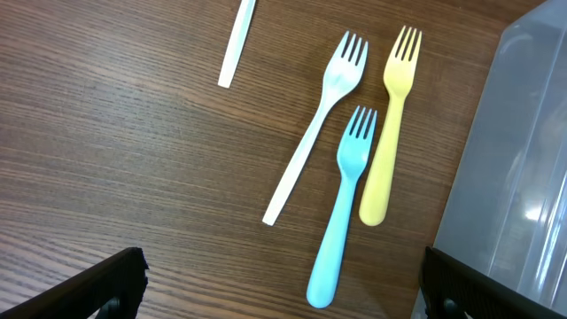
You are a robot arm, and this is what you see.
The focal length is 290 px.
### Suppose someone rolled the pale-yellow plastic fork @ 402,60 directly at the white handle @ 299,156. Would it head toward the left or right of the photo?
Left

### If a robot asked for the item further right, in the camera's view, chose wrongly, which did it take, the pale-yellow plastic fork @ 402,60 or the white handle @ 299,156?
The white handle

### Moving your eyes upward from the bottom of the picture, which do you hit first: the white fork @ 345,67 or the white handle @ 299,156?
The white handle

